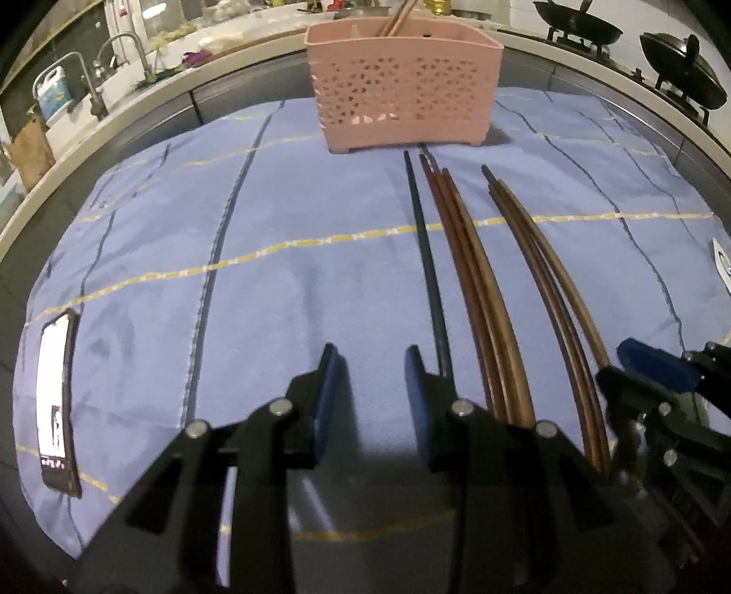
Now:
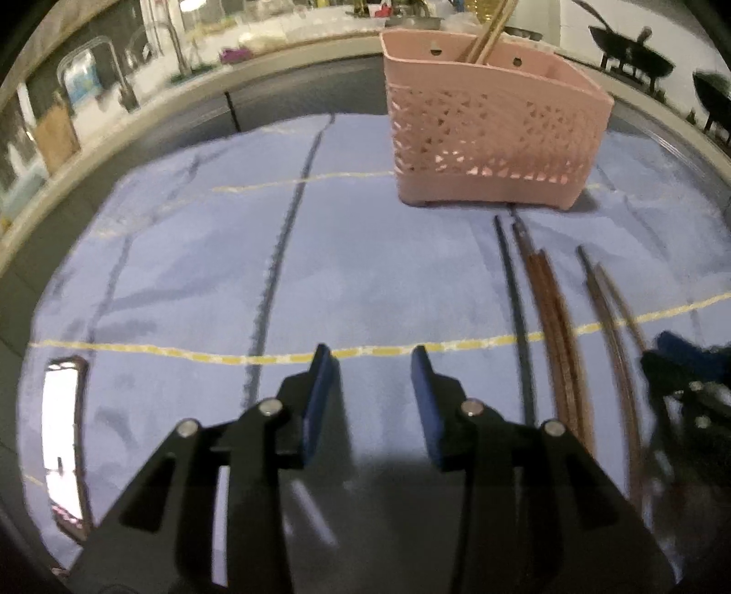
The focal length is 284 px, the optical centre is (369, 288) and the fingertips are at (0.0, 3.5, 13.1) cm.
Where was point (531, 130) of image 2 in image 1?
[435, 81]
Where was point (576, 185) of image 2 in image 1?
[482, 122]
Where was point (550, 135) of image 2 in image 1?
[452, 83]
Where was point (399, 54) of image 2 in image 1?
[319, 39]
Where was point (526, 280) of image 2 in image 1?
[429, 191]
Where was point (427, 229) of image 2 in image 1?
[348, 167]
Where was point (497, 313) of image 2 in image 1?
[400, 214]
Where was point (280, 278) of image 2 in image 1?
[230, 221]
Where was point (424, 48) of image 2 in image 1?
[346, 32]
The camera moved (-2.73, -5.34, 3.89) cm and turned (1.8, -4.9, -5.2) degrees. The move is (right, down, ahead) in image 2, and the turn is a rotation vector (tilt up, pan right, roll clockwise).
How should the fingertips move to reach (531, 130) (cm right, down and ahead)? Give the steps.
In image 1: (435, 81)
Lens distortion: too large to triangulate
Depth by eye ~ 13.8 cm
Right of the camera ~ 10.3 cm
Down from the camera ~ -10.0 cm
Offset = (right, down, depth) - fingertips = (10.3, -10.0, 13.8) - (0.0, 3.5, 13.1) = (10.3, -13.5, 0.7) cm
Between the fingers? no
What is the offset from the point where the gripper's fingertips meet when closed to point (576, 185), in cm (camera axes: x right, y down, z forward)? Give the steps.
In image 1: (482, 122)
Lens distortion: too large to triangulate
Depth by eye ~ 16.6 cm
Right of the camera ~ 16.1 cm
Down from the camera ~ -8.0 cm
Offset = (right, down, depth) - fingertips = (16.1, -8.0, 16.6) - (0.0, 3.5, 13.1) = (16.1, -11.5, 3.5) cm
Between the fingers? no
